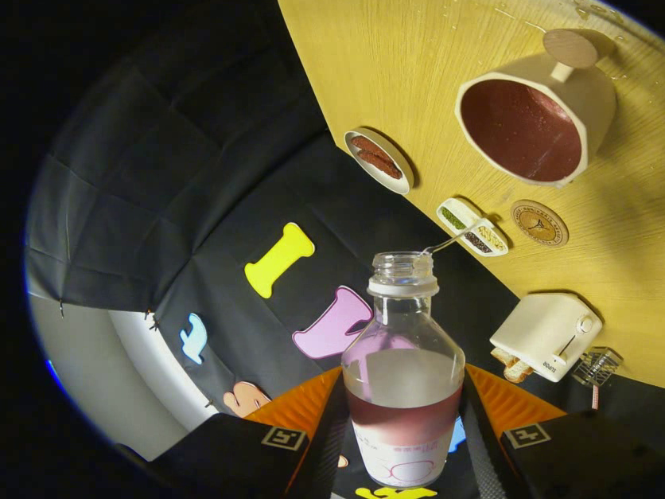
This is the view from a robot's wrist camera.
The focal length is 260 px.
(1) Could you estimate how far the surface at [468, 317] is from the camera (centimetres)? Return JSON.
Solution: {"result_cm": 63.0}
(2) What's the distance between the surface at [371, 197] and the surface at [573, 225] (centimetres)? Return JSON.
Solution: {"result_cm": 64.9}
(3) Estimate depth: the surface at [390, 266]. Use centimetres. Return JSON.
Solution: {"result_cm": 10.7}
